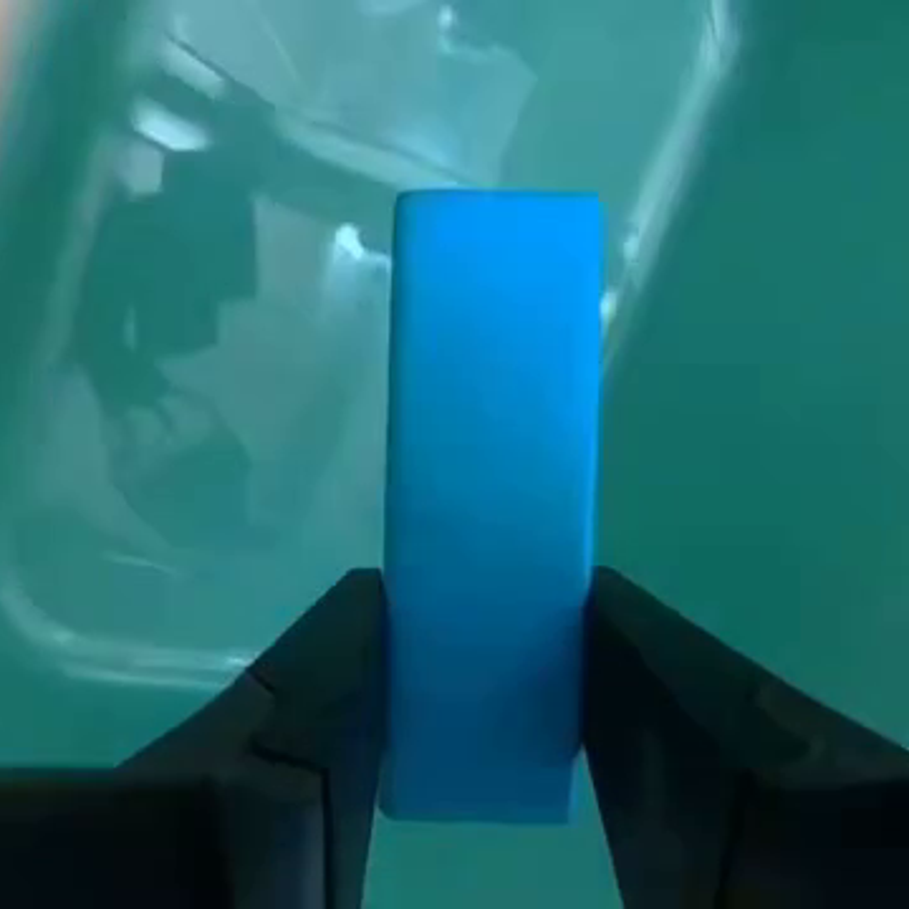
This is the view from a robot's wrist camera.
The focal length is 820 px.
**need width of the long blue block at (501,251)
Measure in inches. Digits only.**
0.9

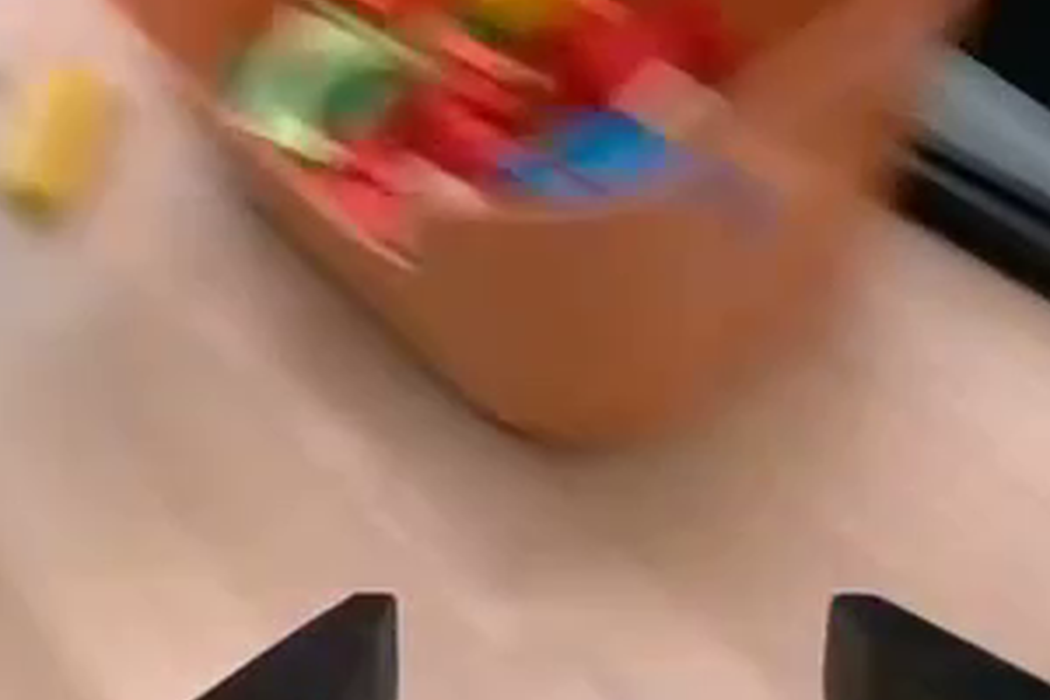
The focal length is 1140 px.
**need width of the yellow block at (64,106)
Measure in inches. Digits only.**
1.5

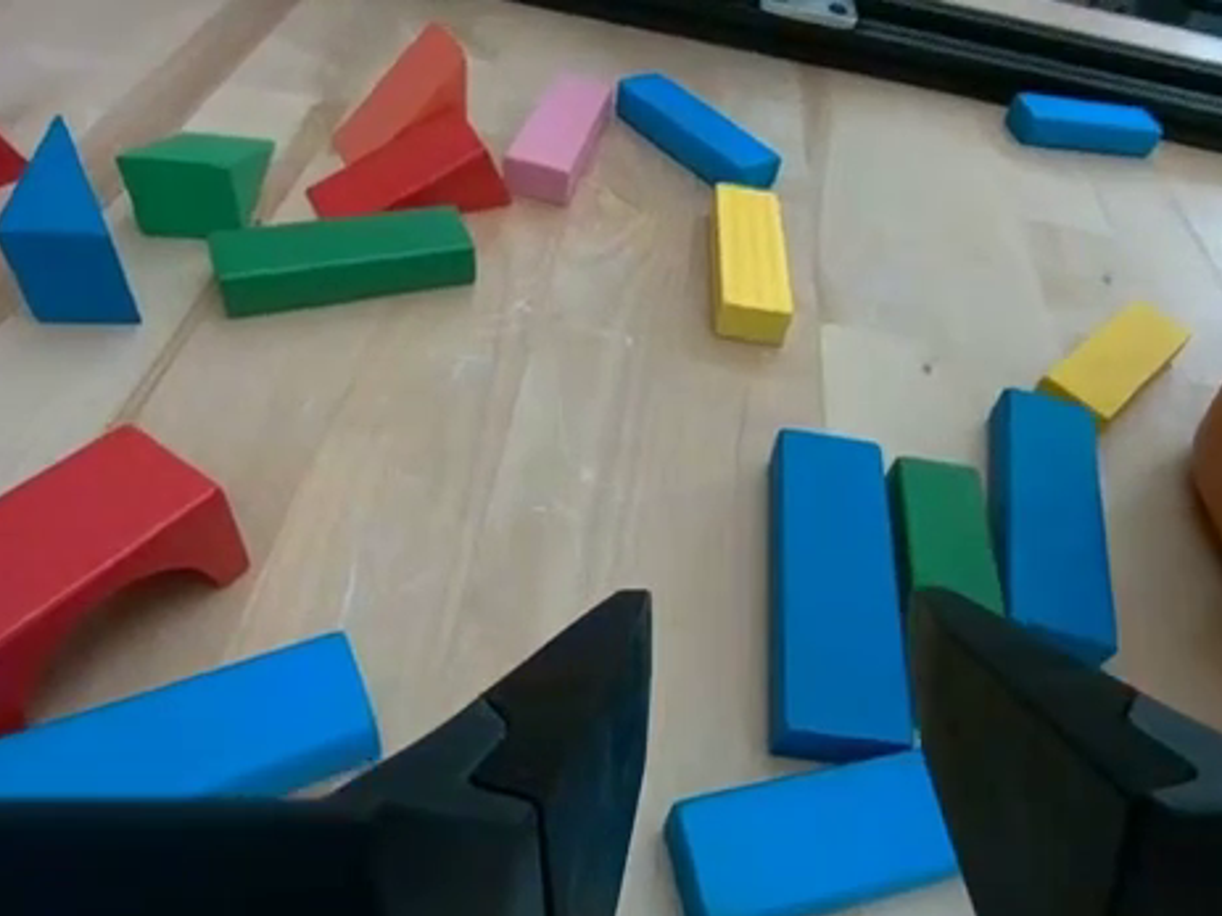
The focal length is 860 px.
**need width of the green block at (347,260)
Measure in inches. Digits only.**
1.0

